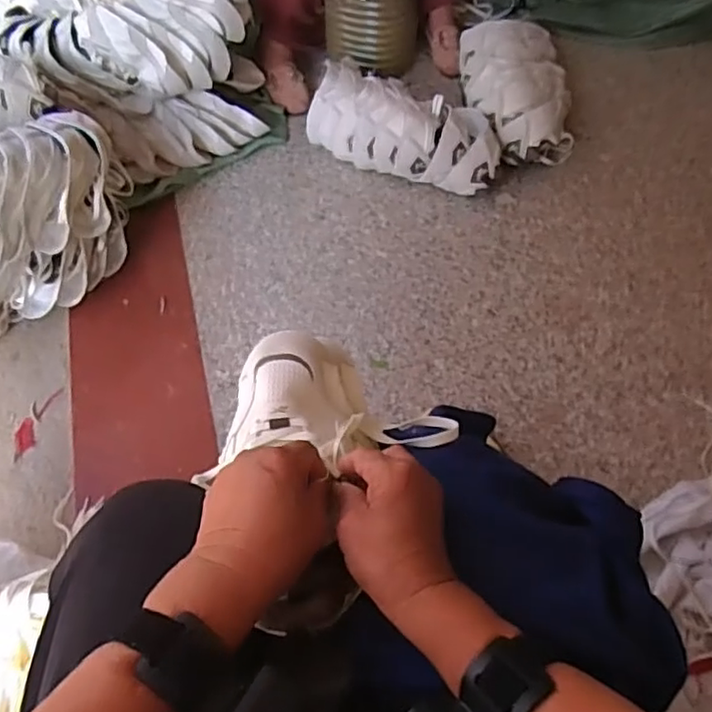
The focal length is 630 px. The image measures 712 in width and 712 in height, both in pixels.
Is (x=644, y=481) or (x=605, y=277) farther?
(x=605, y=277)

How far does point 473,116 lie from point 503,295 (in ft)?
1.209

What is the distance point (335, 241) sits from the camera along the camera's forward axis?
116.6cm

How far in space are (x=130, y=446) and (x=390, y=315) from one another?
1.529 feet

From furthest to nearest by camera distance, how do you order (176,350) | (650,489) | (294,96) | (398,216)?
1. (294,96)
2. (398,216)
3. (176,350)
4. (650,489)

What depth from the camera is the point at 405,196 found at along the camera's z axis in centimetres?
122.4

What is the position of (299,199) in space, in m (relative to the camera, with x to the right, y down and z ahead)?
(-0.109, -0.301, 1.213)

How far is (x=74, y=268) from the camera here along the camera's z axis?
3.389 ft

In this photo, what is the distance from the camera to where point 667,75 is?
4.509 ft

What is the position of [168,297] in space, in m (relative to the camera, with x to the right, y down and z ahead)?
(-0.326, -0.101, 1.093)

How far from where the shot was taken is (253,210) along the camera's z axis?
3.942 ft

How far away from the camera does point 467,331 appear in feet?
3.465

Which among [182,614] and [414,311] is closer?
[182,614]

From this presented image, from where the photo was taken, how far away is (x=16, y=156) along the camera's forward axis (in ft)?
2.883

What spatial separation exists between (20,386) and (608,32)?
5.009 feet

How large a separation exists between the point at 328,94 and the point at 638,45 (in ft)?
2.819

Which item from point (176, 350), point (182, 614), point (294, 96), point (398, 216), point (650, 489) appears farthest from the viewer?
point (294, 96)

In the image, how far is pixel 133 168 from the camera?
1.224 metres

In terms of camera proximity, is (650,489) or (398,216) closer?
(650,489)

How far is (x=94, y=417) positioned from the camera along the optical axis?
3.239 feet

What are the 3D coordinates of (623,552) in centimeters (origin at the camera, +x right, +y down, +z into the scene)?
(21.1, 15.6, 49.8)

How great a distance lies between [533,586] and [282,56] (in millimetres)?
1262

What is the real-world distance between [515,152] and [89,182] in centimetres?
75.8
